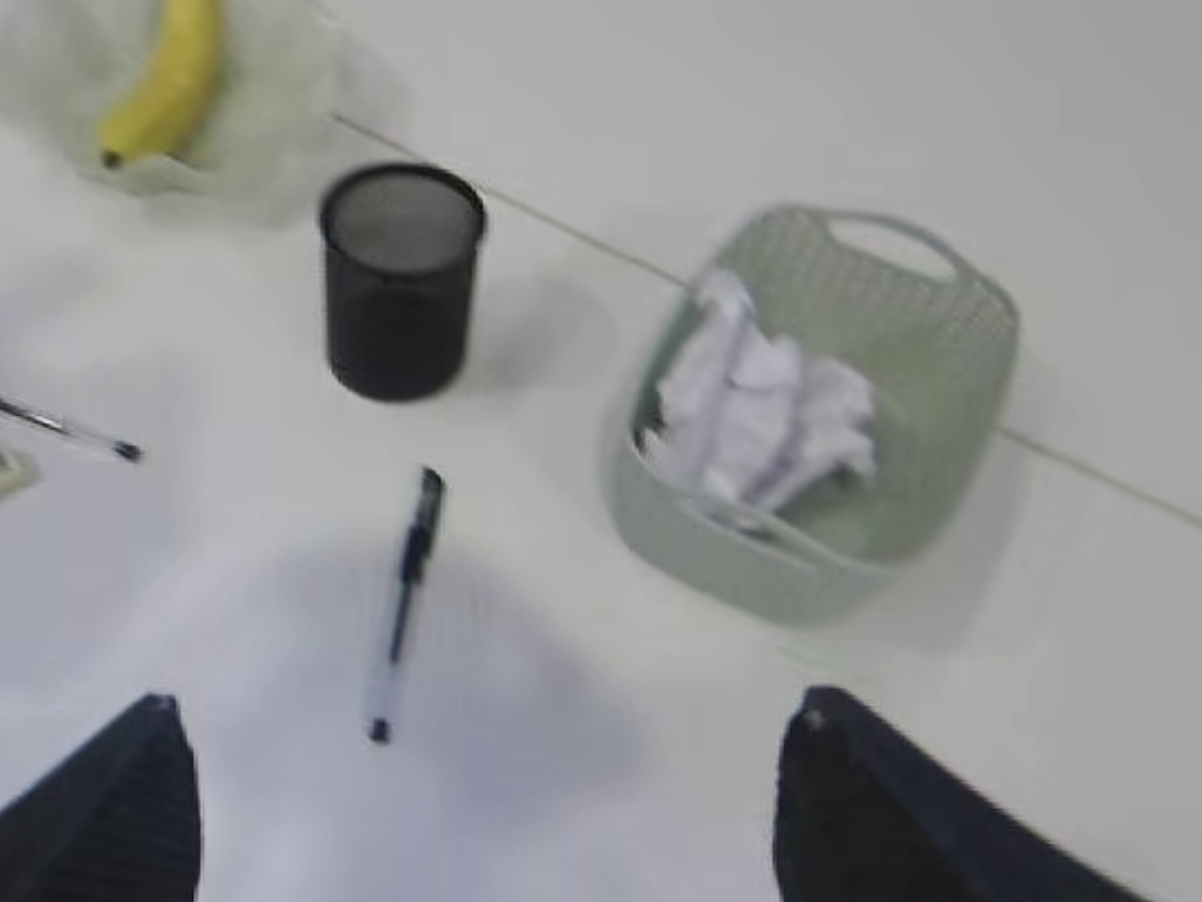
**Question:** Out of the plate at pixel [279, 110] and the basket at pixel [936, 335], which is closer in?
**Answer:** the basket

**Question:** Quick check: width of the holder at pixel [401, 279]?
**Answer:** 7.4 cm

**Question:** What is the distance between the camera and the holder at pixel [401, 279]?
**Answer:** 51.3 cm

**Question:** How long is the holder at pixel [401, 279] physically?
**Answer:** 12.3 cm

